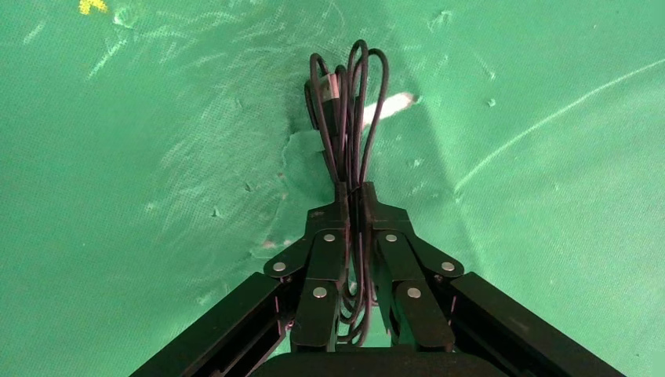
Roughly how far is the spot at (285, 166) from the spot at (421, 26) in the actual scene? Measure in metres. Format: JSON
Answer: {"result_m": 0.099}
How far is the spot at (281, 61) to the spot at (325, 118)? Measure in metres. Format: JSON
Answer: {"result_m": 0.037}
If I'm looking through this camera, how far away is the spot at (281, 61)? Measure in metres. Format: JSON
Answer: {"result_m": 0.164}
What's the distance to the spot at (325, 118) from the camera position? Measure in metres. Format: JSON
Answer: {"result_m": 0.155}
How distant is the spot at (419, 78) from the spot at (310, 165)? Measure in metres. Format: JSON
Answer: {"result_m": 0.073}
The spot at (419, 294) or the spot at (419, 78), which one's closer? Format: JSON
Answer: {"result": "spot at (419, 294)"}
